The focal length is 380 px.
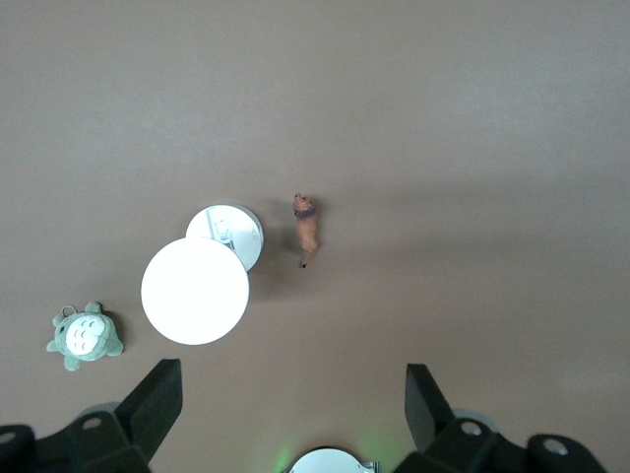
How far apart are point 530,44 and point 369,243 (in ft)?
1.279

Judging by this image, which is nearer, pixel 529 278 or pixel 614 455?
pixel 529 278

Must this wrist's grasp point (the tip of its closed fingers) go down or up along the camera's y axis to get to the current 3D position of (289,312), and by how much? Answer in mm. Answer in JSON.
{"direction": "down", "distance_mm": 62}

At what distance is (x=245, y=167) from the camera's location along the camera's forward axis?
1.977 ft

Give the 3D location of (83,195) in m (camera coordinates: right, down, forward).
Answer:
(-0.374, -0.072, 0.602)

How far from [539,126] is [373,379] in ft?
1.679

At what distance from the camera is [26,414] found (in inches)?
27.03

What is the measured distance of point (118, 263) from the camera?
0.630 m

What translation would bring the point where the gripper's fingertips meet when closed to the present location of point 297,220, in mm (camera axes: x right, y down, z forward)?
(-20, -93, 405)

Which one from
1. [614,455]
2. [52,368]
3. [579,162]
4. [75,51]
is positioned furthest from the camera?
[614,455]

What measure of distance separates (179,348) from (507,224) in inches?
23.73

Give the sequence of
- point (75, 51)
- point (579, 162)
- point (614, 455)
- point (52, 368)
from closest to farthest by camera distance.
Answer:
point (75, 51) < point (579, 162) < point (52, 368) < point (614, 455)

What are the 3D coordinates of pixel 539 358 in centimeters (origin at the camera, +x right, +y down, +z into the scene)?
(40.9, 21.6, 69.7)

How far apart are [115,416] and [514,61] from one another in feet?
2.217

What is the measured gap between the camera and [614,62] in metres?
0.586

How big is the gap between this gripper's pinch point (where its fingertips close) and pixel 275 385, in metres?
0.567

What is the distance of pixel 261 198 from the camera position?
0.615 meters

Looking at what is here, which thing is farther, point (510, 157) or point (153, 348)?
point (153, 348)

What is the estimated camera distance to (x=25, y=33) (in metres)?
0.547

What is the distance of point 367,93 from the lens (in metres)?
0.584

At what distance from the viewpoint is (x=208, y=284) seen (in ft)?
1.372

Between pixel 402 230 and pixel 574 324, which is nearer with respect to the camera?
pixel 402 230

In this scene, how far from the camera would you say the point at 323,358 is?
0.681 metres

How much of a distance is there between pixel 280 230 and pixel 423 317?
0.295m

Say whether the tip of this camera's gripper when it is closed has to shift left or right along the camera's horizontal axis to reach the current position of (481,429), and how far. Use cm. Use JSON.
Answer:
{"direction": "right", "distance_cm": 5.5}

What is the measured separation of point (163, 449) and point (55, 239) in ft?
1.412

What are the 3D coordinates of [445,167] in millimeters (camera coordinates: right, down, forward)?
(205, -119, 613)
